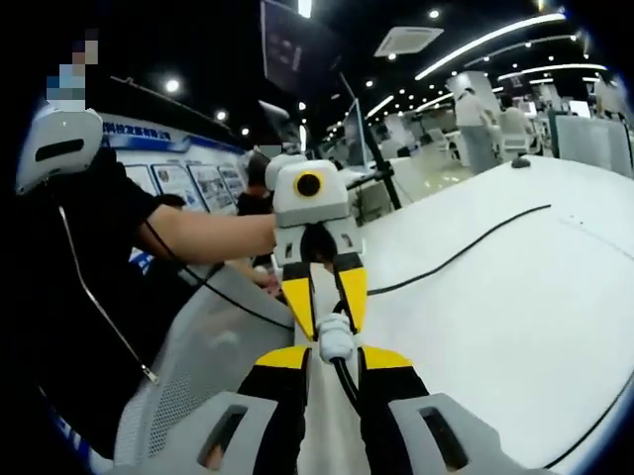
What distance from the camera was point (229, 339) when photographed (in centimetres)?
24.7

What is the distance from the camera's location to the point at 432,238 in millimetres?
395

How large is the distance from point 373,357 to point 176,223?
13.39 inches

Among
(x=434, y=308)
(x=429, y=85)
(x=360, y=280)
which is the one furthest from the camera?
(x=429, y=85)

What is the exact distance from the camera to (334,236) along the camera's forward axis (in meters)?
0.20

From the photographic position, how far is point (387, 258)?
0.41 meters

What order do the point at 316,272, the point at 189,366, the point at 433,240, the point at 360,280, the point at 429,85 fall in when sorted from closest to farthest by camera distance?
the point at 360,280, the point at 189,366, the point at 433,240, the point at 316,272, the point at 429,85

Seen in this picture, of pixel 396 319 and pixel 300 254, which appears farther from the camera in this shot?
pixel 396 319

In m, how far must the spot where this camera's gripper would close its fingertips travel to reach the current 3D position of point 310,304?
0.03

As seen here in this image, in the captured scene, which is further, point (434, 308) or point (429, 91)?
point (429, 91)

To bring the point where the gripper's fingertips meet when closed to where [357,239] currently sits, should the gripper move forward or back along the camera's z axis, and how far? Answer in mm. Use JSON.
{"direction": "forward", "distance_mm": 64}

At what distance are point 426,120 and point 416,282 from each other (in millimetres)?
5322

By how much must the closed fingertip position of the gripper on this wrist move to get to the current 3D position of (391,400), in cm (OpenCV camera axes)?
(2.0, -0.8, -7.1)

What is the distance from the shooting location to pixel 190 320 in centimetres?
22.9

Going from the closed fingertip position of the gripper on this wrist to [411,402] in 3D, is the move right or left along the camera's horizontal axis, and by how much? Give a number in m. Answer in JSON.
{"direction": "right", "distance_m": 0.025}

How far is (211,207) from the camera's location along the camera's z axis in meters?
2.93

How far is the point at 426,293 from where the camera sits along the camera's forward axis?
0.28 m

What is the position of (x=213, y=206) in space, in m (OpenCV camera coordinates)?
(-1.761, -0.605, 2.984)

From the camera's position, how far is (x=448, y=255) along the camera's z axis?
0.32 metres

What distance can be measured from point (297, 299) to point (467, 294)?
9.34 inches

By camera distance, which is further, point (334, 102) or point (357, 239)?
point (334, 102)

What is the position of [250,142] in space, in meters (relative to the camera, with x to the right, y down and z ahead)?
(-1.833, -2.548, 4.550)

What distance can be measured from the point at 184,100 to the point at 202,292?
139.80 inches

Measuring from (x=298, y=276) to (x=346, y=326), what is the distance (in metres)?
0.06

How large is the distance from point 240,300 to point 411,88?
5477mm

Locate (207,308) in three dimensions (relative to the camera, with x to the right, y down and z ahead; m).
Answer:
(-0.170, 0.094, 0.263)

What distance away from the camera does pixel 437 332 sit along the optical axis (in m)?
0.21
